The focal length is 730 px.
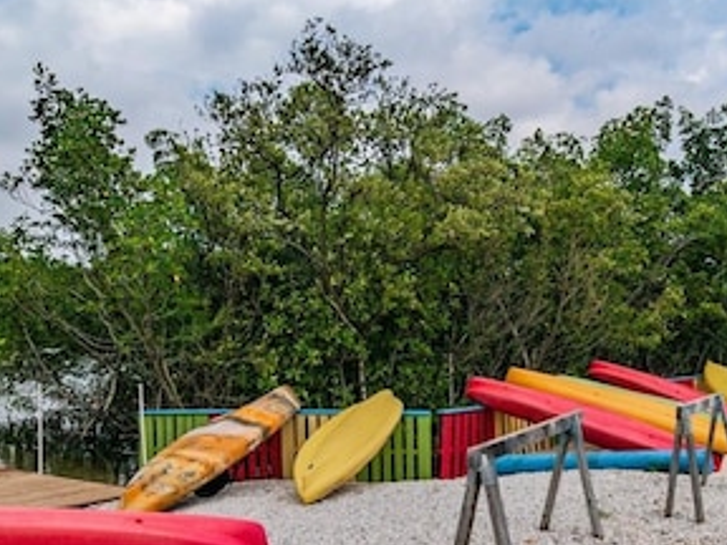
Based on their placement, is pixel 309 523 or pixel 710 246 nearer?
pixel 309 523

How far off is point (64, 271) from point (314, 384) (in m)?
4.56

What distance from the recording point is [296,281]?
10570 mm

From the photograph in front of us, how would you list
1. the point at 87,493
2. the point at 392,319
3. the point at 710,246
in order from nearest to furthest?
the point at 87,493 → the point at 392,319 → the point at 710,246

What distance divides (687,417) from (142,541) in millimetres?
4369

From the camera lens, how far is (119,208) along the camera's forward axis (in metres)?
11.2

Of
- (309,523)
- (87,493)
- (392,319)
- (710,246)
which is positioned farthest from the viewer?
(710,246)

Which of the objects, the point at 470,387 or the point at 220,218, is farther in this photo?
the point at 220,218

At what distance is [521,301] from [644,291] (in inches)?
143

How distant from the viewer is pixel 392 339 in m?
10.4

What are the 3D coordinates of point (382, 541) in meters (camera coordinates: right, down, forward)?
(0.16, 2.02, 5.38)

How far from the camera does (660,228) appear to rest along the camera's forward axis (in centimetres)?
1383

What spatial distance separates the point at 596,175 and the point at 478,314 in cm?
283

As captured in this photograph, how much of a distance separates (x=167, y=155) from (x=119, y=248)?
1541 millimetres

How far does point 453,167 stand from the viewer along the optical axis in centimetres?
1019

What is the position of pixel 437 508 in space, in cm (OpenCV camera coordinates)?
(68, 211, 635)

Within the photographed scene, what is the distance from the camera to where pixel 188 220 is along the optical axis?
1054 centimetres

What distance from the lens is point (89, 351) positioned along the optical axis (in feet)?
41.5

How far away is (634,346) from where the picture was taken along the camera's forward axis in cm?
1266

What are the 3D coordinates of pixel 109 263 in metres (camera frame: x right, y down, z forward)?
(-3.57, -0.09, 11.22)

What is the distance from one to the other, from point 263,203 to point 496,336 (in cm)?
390

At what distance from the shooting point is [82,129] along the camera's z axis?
37.4 feet

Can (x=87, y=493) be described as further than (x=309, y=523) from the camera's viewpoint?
Yes
